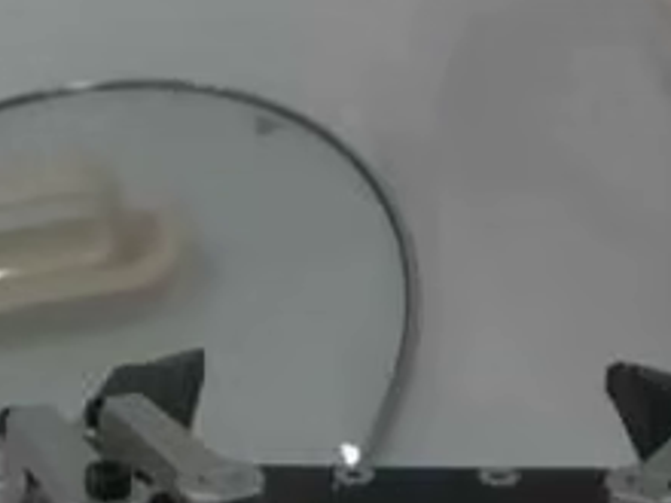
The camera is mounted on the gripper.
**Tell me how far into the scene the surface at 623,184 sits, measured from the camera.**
~41.0 centimeters

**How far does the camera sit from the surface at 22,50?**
~52.8 centimeters

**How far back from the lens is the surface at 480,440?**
~33.9 centimeters

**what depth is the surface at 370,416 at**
~34.5 centimeters

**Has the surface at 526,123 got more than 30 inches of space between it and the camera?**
no

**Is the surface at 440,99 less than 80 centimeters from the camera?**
yes

